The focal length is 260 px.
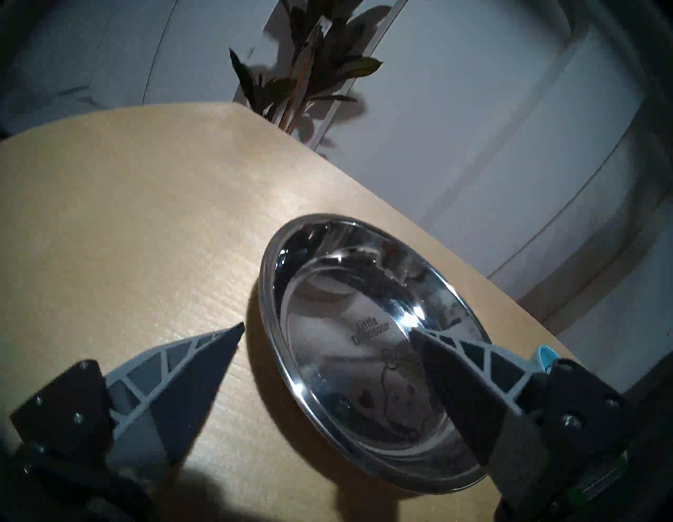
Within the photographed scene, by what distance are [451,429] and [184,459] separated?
156 millimetres

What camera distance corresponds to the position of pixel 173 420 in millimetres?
66

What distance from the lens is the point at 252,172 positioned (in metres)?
0.274

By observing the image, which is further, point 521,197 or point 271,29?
point 521,197

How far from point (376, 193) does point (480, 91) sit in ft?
2.605

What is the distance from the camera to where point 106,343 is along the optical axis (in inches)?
3.91

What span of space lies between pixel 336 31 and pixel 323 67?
16.5 centimetres

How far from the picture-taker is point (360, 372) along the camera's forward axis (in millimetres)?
162

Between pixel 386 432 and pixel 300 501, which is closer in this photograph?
pixel 300 501

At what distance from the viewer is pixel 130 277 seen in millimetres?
127

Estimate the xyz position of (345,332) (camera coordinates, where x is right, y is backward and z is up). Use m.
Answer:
(0.009, -0.181, -0.052)

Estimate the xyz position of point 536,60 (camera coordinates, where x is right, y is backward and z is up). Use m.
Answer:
(1.057, -1.015, 1.034)

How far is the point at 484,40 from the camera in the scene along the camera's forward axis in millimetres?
1051

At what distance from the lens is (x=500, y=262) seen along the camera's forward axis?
4.707 ft

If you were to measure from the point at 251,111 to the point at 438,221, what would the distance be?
1242mm

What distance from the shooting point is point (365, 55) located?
45.68 inches

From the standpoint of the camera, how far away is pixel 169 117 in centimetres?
26.4

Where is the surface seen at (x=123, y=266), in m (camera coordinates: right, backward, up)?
(-0.116, -0.128, -0.004)

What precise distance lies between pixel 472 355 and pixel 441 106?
1.558 m

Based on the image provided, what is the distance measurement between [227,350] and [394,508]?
12.1 centimetres

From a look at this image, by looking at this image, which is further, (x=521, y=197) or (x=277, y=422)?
(x=521, y=197)

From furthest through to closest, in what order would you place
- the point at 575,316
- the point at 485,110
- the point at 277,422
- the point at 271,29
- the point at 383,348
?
the point at 575,316 → the point at 485,110 → the point at 271,29 → the point at 383,348 → the point at 277,422

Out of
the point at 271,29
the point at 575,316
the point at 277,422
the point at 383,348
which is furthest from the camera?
the point at 575,316
